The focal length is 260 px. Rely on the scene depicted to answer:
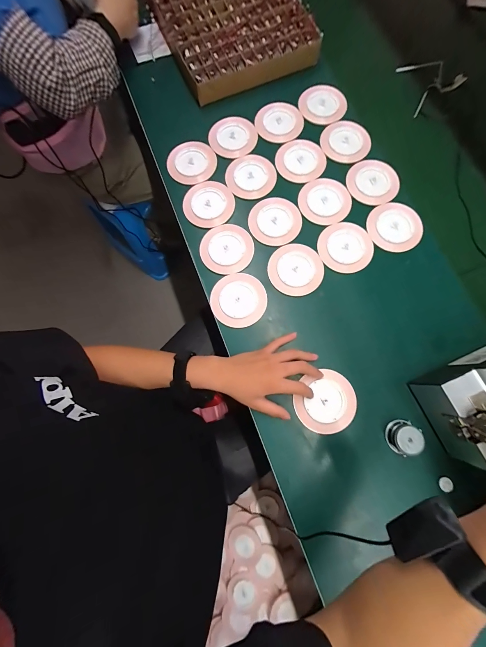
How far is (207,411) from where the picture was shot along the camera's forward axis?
1.932 feet

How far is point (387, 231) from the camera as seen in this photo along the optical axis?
0.483 metres

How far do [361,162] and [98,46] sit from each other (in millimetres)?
562

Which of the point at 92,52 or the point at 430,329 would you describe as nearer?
the point at 430,329

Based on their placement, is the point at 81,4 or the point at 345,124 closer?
the point at 345,124

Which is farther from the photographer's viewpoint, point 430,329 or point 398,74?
point 398,74

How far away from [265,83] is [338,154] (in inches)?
9.33

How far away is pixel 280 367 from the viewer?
403 mm

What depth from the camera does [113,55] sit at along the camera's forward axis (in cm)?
52.0

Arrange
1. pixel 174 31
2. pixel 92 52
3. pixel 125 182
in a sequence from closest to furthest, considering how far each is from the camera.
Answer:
1. pixel 92 52
2. pixel 174 31
3. pixel 125 182

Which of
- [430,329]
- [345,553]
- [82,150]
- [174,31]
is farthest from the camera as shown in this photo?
[82,150]

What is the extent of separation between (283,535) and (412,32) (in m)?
1.556

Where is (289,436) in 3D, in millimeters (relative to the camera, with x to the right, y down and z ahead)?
(77, 186, 421)

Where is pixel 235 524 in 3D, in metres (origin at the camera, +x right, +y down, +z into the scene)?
(-0.021, 0.598, 0.759)

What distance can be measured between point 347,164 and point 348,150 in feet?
0.113

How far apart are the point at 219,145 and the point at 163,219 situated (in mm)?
458

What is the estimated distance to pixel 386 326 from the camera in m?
0.464

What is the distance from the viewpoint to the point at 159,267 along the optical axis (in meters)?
1.218

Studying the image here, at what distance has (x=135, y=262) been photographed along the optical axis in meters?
1.188

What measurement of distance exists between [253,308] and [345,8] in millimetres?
1127

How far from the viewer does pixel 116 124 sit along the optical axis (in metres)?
0.767

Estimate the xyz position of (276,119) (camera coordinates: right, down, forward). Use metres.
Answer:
(0.070, -0.436, 0.543)

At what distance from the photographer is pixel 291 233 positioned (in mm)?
490
